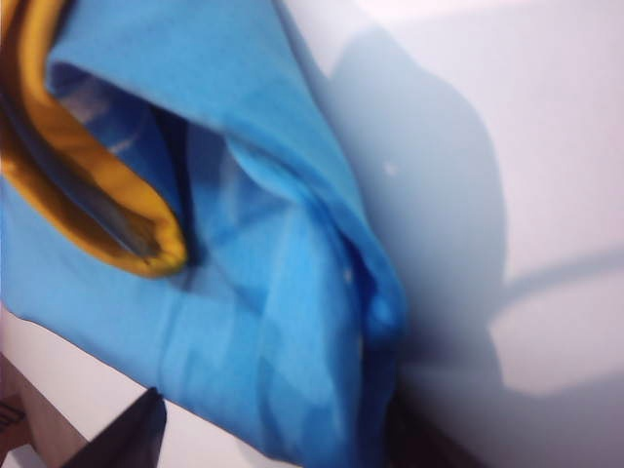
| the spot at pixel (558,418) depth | 84mm. |
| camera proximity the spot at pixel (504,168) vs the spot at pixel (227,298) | The spot at pixel (504,168). |
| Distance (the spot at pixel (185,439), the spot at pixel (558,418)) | 137mm. |
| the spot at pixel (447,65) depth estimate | 88mm. |
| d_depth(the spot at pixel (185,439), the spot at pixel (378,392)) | 74mm. |
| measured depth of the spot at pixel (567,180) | 78mm. |
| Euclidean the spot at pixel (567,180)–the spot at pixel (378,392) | 57mm. |
